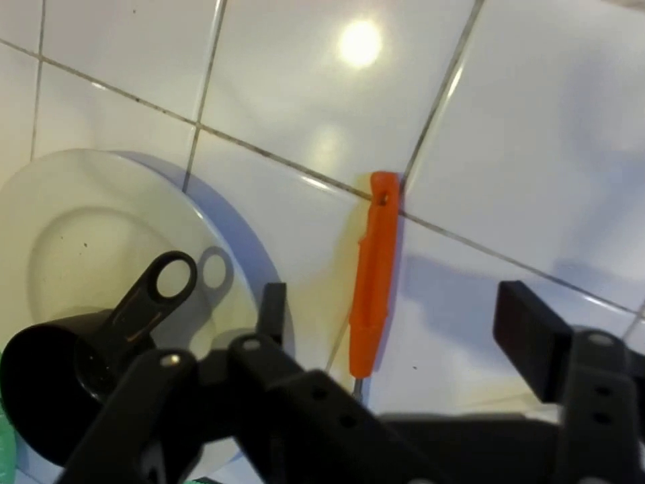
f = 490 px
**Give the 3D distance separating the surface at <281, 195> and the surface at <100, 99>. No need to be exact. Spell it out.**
five inches

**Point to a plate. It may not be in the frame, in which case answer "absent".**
<70, 262>

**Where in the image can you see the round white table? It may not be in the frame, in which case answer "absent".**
absent

